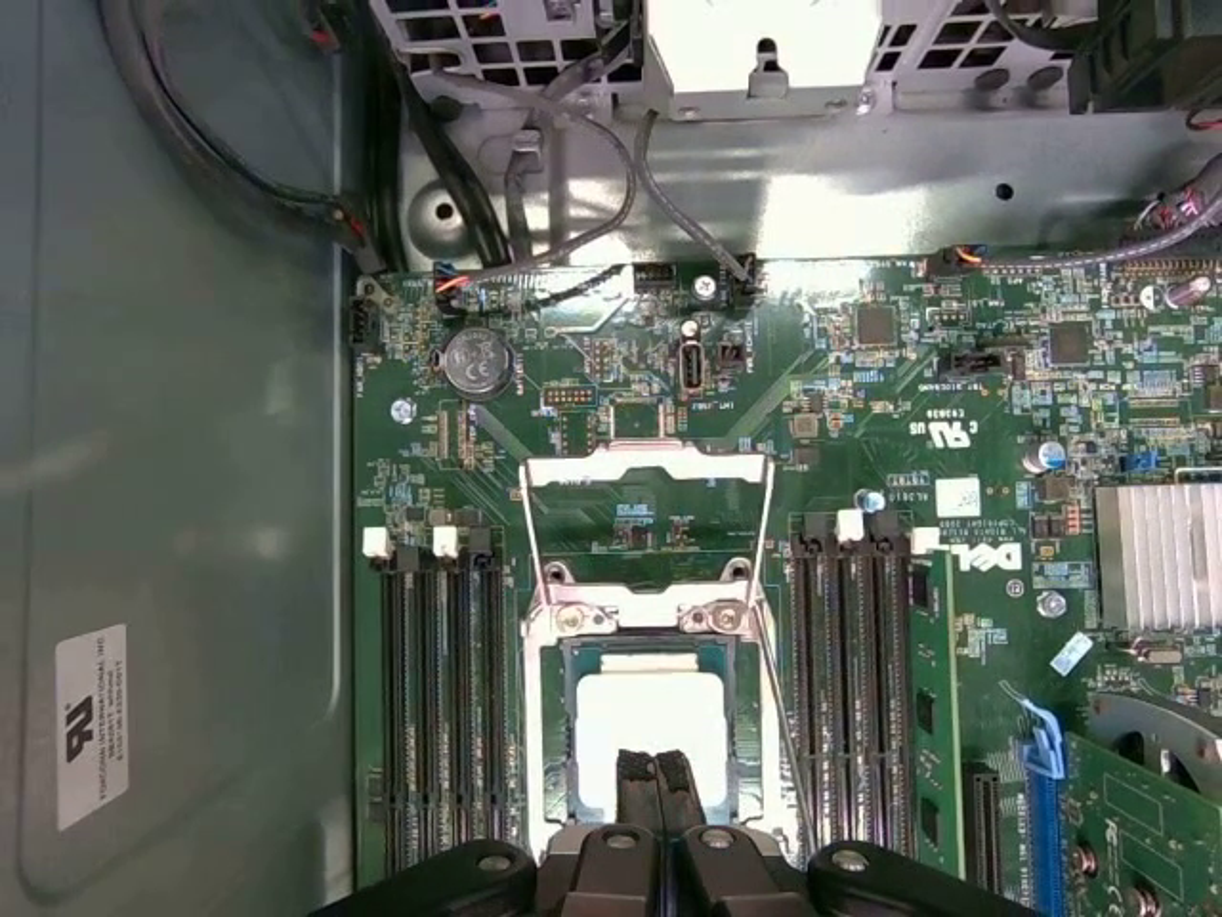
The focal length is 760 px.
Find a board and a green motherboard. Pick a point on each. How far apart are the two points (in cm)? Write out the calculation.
Board: pixel (905, 386), depth ~ 23.0 cm
Green motherboard: pixel (951, 430), depth ~ 22.8 cm
Gap in the image plane ~ 1.9 cm
Depth gap = 23.0 - 22.8 = 0.2 cm
Total distance = sqrt(gap in the image plane**2 + depth gap**2) = sqrt(1.9**2 + 0.2**2) = 1.9 cm
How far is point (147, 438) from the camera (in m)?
0.141
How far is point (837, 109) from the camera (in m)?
0.161
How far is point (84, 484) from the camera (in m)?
0.125
